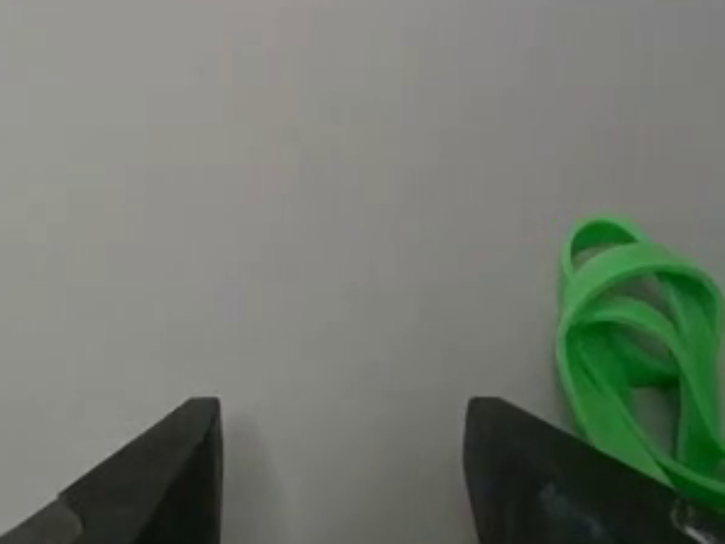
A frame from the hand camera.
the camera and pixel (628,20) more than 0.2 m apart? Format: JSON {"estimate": false}
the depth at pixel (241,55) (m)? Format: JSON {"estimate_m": 0.147}
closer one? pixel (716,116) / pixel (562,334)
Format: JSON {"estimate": "pixel (562,334)"}
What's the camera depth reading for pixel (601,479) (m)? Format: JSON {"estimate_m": 0.081}
